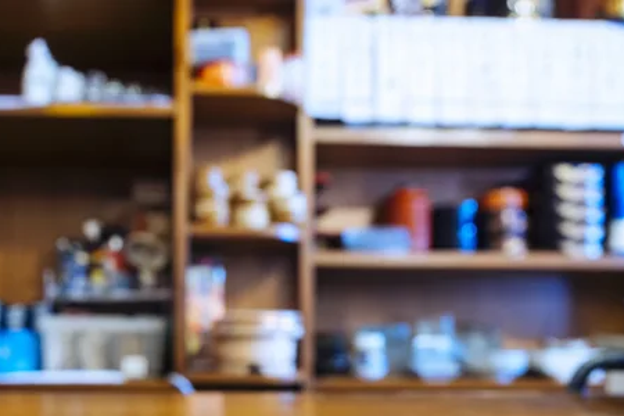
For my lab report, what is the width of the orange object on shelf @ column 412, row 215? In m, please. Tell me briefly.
Roughly 0.10 meters.
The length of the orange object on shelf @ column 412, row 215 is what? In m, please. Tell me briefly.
My estimate is 0.16 meters.
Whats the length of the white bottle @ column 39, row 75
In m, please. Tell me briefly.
Looks like 0.15 meters.
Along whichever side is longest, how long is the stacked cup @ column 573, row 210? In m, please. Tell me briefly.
close to 0.22 meters
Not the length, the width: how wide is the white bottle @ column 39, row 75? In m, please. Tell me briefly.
Approximately 0.08 meters.
